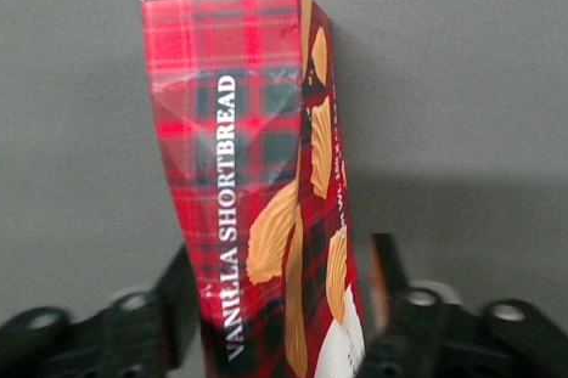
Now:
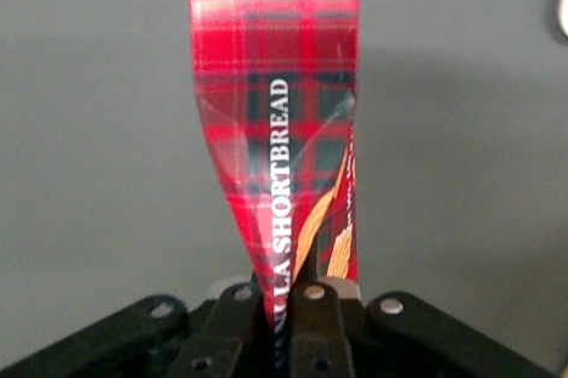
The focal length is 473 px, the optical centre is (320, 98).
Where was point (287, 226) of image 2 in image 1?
moved
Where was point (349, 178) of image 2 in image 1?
moved
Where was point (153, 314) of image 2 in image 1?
on the gripper
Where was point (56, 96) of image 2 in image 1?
out of view
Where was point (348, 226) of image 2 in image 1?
moved
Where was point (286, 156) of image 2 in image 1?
moved
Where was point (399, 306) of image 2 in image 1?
on the gripper
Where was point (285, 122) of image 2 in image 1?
moved
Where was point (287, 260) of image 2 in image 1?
moved
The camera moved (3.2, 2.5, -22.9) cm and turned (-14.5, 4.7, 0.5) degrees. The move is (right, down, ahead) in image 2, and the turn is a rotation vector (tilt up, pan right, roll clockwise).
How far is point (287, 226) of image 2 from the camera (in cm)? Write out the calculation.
In image 1: it moved, so can't triangulate
Depth by eye ≈ 11.6 cm
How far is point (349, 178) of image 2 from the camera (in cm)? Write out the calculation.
In image 1: it moved, so can't triangulate
Depth by eye ≈ 14.9 cm
